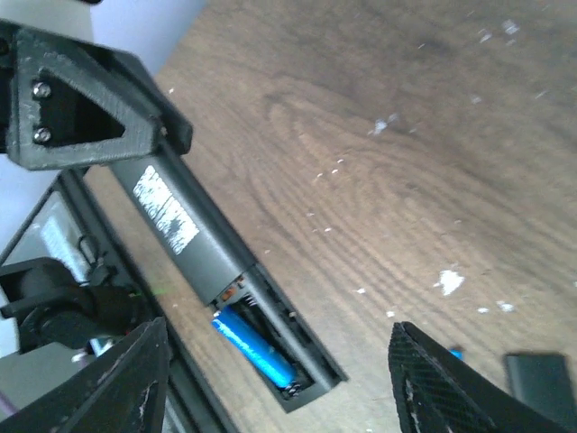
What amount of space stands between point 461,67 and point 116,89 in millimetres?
305

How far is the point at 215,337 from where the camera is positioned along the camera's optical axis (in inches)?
15.55

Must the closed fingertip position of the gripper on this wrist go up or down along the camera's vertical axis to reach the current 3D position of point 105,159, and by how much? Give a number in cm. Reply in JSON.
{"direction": "up", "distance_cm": 6.2}

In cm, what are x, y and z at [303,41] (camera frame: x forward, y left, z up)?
(41.8, -2.0, 20.8)

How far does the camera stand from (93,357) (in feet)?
1.545

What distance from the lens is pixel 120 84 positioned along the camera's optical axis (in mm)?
163

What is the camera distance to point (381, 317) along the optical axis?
317 mm

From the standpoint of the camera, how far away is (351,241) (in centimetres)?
34.4

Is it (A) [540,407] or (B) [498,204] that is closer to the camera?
(A) [540,407]

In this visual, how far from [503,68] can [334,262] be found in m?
0.233

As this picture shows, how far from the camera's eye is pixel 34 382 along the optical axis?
52.3 cm

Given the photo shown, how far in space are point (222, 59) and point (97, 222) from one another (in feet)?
0.985

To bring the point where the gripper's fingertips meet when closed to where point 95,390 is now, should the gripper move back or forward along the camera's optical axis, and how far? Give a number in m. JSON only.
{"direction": "back", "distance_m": 0.035}

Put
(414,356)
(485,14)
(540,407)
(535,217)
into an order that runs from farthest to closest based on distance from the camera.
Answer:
(485,14) > (535,217) > (540,407) > (414,356)

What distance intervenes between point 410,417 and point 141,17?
24.79 inches

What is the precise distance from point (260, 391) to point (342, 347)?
0.102 metres

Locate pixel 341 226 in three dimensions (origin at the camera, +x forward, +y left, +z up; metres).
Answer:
(0.352, -0.054, -0.010)

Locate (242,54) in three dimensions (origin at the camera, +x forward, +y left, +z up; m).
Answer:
(0.460, 0.058, 0.213)

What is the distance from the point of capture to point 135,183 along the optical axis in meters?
0.173

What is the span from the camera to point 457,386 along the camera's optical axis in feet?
0.198

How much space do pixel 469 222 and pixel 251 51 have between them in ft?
1.097

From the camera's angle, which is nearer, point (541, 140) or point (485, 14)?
point (541, 140)

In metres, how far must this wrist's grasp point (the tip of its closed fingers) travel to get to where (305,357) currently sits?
0.058

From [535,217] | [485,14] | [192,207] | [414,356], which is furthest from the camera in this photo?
[485,14]

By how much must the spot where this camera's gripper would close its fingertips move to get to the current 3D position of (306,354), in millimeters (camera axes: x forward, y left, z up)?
(52, -7, -24)

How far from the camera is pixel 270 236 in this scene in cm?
38.7

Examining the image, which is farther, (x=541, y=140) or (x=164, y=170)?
(x=541, y=140)
